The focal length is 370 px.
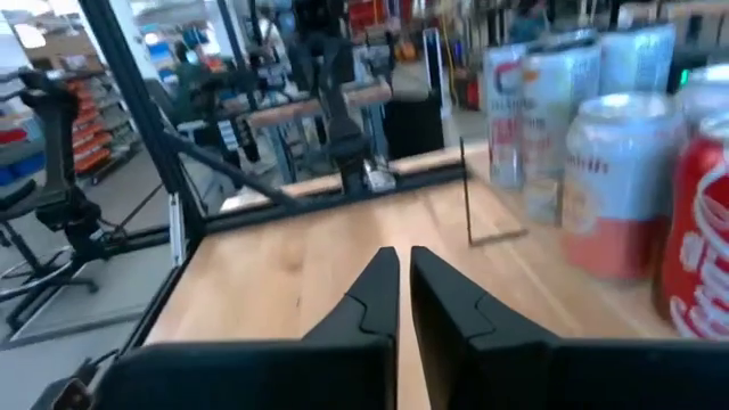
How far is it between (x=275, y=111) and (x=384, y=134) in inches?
29.28

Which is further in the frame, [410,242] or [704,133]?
[410,242]

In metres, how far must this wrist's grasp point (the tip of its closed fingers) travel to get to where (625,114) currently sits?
0.199

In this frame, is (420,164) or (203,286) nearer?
(203,286)

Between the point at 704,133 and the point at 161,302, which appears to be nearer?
the point at 704,133

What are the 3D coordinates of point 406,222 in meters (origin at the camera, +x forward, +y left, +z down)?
(0.691, -0.080, 0.035)

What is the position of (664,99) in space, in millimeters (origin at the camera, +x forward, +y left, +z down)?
(227, -187, -64)

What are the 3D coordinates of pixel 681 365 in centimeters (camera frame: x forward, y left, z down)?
(3.6, -3.1, 1.6)

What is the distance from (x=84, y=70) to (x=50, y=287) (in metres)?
3.579

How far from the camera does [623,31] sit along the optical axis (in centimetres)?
30.8

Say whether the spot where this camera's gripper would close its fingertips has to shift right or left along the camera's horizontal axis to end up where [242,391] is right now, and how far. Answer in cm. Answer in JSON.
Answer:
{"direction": "left", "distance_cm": 2.3}

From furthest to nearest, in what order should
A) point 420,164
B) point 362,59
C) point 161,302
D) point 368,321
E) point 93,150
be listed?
point 93,150 > point 420,164 > point 161,302 > point 362,59 > point 368,321

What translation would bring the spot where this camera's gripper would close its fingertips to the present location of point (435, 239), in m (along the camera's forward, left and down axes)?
(0.513, -0.111, 0.042)

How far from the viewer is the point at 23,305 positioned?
228.6 cm

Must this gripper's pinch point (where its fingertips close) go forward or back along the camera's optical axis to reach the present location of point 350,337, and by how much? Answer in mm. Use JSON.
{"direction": "back", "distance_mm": 49}

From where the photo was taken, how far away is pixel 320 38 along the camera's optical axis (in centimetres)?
45.4

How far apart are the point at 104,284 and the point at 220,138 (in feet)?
4.318

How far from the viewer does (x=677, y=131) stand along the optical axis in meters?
0.212

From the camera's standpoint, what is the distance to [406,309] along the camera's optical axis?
0.492 meters

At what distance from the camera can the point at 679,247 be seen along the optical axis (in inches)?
7.80

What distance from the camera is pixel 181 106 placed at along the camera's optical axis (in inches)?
78.85

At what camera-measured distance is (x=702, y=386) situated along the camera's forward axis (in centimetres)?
3.7

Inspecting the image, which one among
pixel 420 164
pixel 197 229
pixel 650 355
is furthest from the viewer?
pixel 420 164

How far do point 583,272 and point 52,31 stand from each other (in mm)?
6134

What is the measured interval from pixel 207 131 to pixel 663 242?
217.4cm

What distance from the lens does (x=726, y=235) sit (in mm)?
175

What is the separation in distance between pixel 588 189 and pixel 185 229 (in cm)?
74.8
